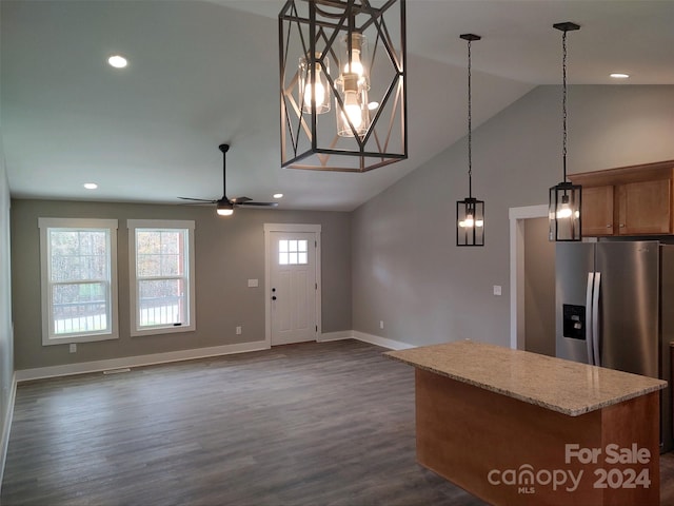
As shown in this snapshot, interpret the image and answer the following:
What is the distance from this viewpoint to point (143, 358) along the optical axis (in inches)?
277

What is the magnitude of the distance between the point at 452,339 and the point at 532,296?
3.91ft

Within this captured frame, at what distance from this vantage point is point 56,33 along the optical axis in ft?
10.7

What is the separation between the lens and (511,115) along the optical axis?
18.5 feet

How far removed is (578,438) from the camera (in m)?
2.59

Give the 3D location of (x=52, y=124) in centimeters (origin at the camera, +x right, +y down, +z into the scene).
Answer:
(-266, -119, 443)

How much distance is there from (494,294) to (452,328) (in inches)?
35.9

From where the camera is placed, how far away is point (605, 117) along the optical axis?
471 cm

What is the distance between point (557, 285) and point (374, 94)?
8.36 ft

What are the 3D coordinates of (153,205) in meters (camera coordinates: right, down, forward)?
(-2.75, -0.72, 7.12)

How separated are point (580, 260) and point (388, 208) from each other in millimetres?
3978

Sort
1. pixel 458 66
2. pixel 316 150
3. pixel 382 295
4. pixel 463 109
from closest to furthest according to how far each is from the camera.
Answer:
pixel 316 150 → pixel 458 66 → pixel 463 109 → pixel 382 295

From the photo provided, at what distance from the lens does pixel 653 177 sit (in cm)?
390

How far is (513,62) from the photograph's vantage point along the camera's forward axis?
13.1ft

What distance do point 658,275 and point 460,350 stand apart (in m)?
1.69

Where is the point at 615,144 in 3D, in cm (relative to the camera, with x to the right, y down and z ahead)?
(271, -105, 463)

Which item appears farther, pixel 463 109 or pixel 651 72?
pixel 463 109

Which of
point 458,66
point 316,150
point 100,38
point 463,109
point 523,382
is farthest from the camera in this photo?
point 463,109

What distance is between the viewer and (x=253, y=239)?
7934mm

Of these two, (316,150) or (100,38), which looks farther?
(100,38)

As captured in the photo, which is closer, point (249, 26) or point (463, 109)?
point (249, 26)

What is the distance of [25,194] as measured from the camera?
6.17 meters

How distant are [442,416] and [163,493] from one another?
6.62ft
